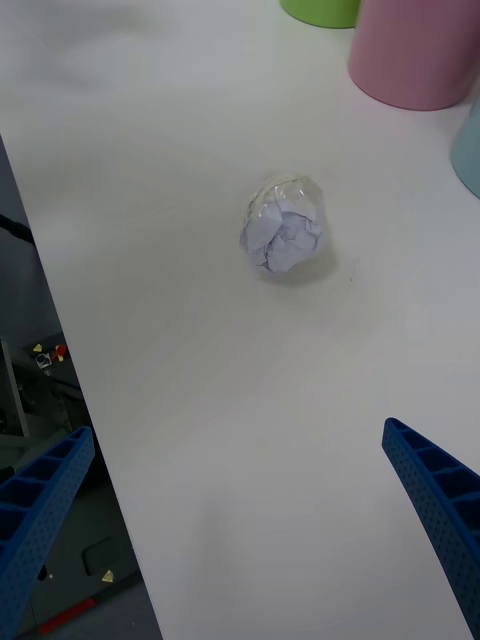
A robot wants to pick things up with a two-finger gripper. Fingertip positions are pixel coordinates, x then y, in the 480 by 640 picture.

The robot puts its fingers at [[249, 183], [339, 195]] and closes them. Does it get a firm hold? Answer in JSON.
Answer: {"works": false, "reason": "slips"}

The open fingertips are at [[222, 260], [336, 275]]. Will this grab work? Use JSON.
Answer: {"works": false, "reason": "slips"}

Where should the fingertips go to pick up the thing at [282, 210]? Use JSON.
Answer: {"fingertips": [[233, 217], [340, 234]]}

